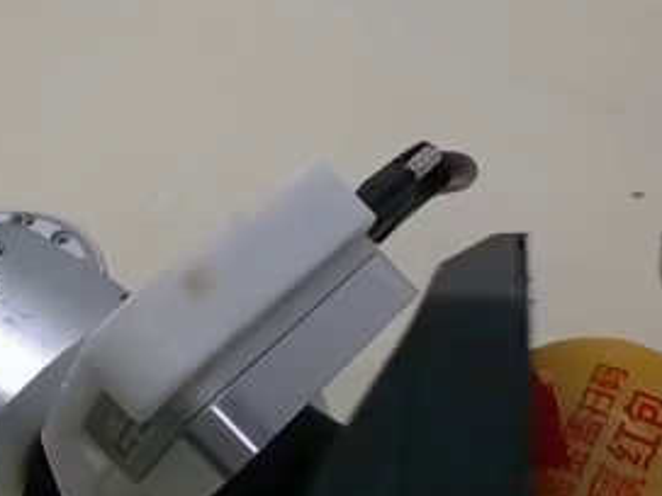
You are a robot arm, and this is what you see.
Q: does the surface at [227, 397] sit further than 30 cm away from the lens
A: No.
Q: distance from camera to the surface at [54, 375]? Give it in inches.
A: It's about 8.0 in away.
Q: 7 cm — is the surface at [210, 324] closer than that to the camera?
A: No.
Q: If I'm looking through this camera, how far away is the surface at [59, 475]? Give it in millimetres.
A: Looks like 170 mm.
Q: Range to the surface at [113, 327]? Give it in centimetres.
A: 13.6 cm from the camera.
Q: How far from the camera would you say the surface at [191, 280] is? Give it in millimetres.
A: Roughly 135 mm from the viewpoint.
